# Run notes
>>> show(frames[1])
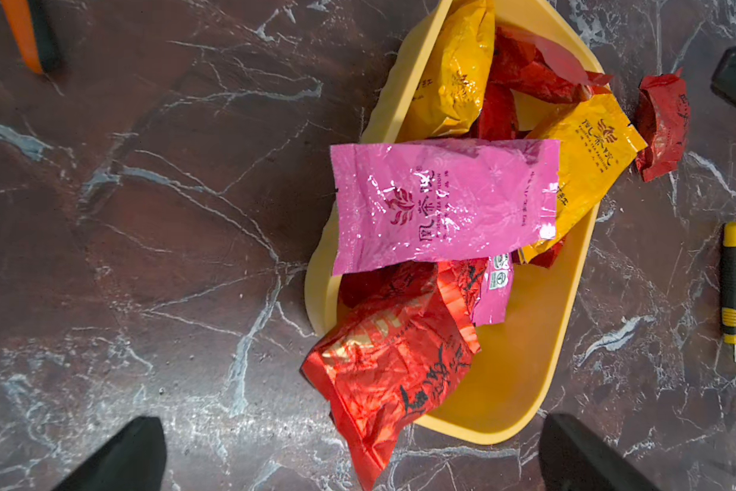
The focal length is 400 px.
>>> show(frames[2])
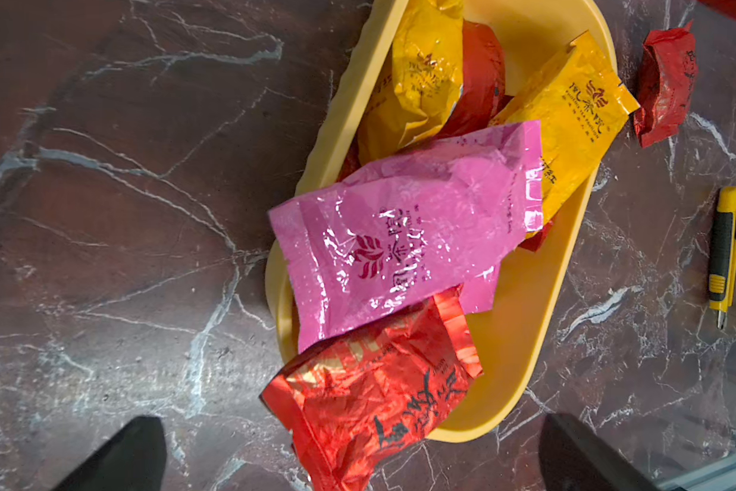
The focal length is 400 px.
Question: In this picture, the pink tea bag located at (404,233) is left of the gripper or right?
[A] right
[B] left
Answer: A

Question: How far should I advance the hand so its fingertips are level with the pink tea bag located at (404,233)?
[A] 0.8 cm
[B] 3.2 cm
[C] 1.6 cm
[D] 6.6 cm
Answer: D

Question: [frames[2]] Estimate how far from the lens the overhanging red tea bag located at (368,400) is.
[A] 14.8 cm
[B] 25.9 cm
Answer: A

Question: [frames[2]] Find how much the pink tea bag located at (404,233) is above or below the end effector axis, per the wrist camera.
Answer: Up: 1.2 cm

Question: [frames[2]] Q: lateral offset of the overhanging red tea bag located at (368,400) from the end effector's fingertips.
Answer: Right: 0.6 cm

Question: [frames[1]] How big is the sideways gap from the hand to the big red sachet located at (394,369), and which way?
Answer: Right: 1.8 cm

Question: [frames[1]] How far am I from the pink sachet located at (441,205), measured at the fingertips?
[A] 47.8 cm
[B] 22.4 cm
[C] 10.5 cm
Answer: C

